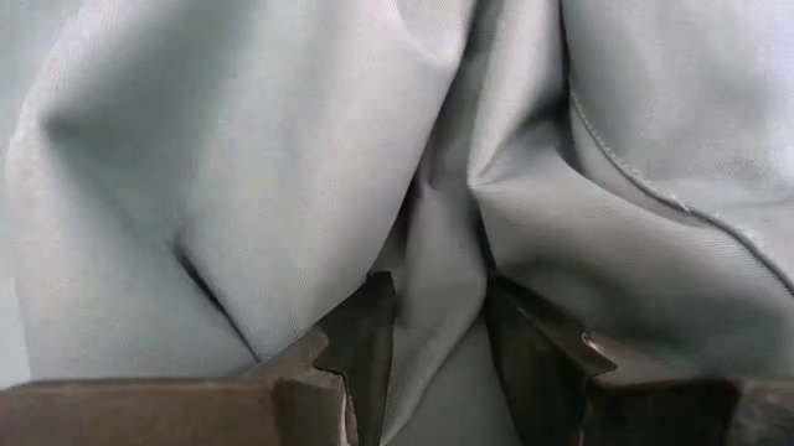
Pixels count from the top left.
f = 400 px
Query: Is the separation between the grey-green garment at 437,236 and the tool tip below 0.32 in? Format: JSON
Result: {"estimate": false}
